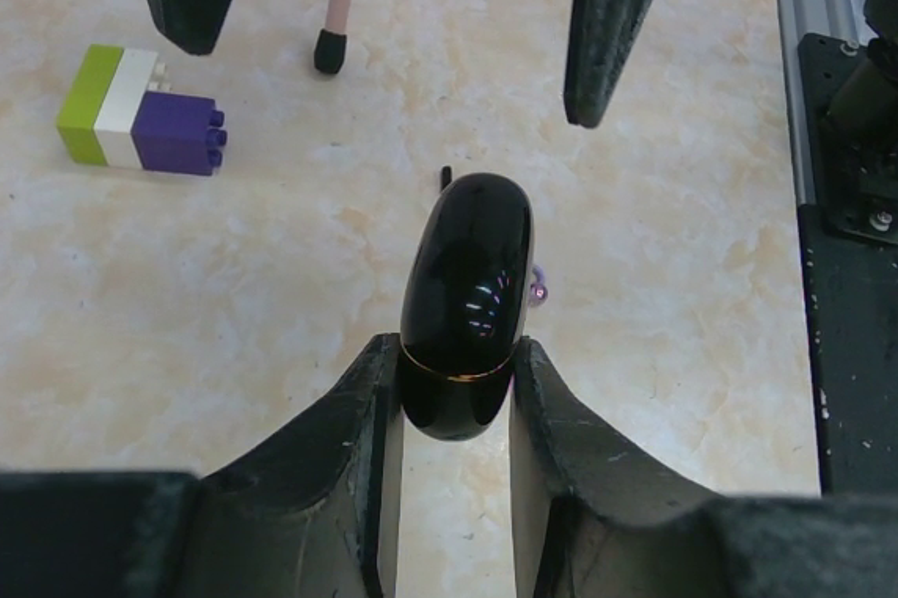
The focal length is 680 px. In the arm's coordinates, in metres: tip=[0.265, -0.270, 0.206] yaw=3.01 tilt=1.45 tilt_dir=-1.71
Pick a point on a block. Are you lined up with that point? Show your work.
Block: pixel (79, 112)
Spot straight below the gripper: (453, 358)
Offset right in the picture ≈ -0.190 m
Offset up in the picture ≈ 0.206 m
Picture right, in the arm's axes = (cos(yaw), sin(yaw)) = (cos(3.01), sin(3.01)) = (-0.991, 0.131)
Picture up, in the arm's axes = (-sin(yaw), cos(yaw)) = (-0.131, -0.991)
Move = offset right × picture right + offset up × picture up = -0.190 × (-0.991, 0.131) + 0.206 × (-0.131, -0.991) = (0.161, -0.229) m
New position = tip + move = (0.265, -0.270) + (0.161, -0.229) = (0.426, -0.499) m
Distance to move = √(0.161² + (-0.229)²) = 0.280 m
Lined up (within 0.02 m)? 0.280 ≥ 0.02, so no
